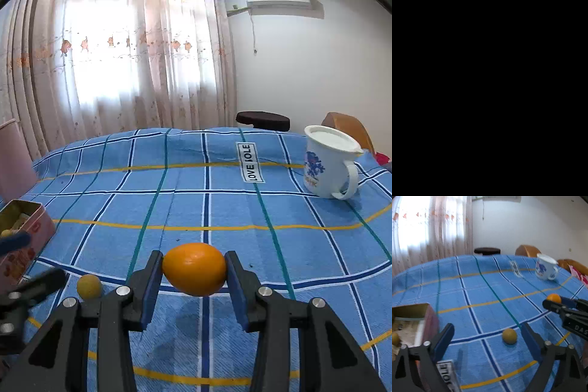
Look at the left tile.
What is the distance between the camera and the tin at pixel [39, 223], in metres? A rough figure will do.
roughly 0.19 metres

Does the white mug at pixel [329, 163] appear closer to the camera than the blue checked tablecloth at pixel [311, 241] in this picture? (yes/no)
no

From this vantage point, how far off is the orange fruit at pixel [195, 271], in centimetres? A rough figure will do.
roughly 10 centimetres

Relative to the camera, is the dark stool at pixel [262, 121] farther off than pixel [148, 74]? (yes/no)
yes

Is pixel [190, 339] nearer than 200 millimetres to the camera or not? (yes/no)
yes

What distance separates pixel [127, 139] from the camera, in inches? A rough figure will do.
roughly 15 inches

